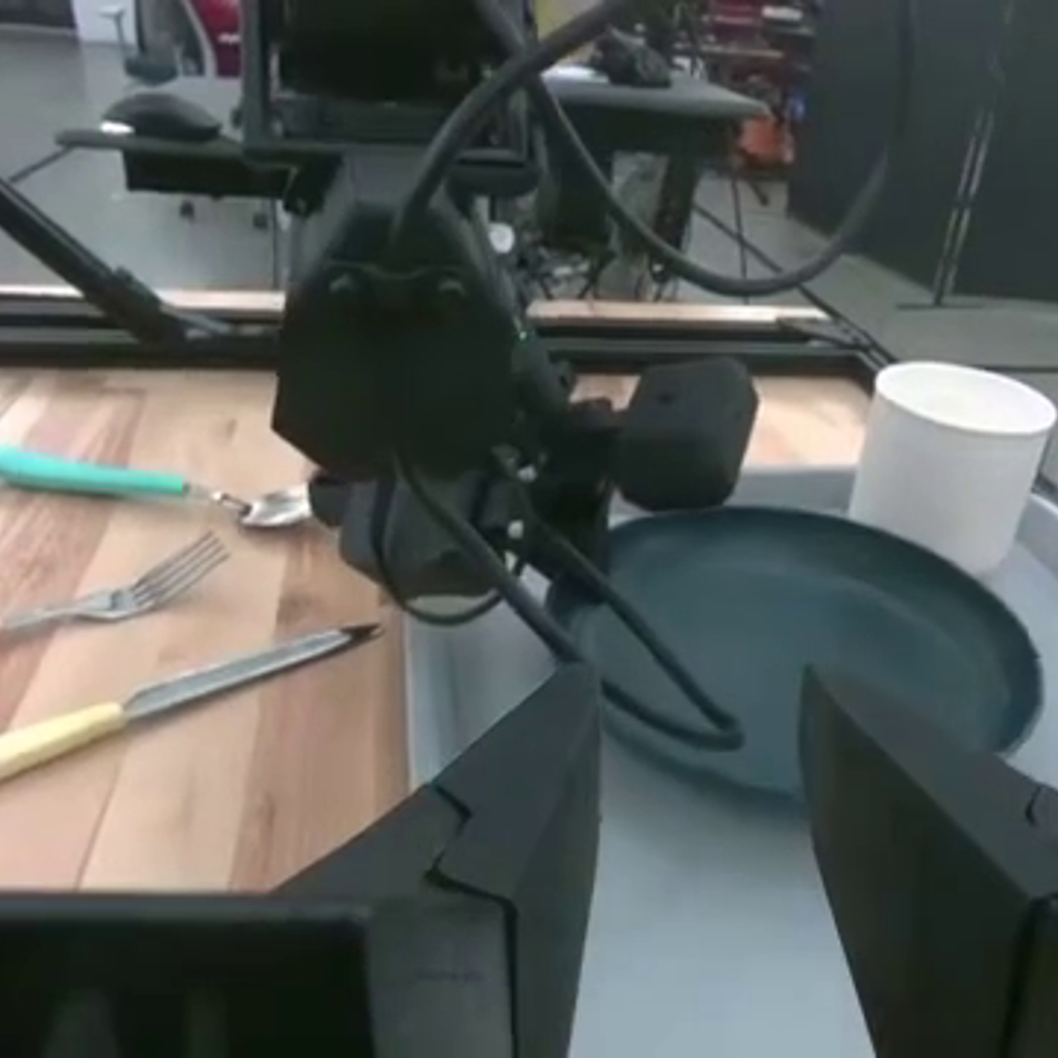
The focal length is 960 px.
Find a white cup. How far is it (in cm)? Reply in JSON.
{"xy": [962, 424], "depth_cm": 44.1}
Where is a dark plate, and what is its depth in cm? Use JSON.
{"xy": [777, 592], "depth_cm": 43.8}
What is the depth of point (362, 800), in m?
0.332
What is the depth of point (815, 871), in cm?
32.2
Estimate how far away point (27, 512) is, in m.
0.473
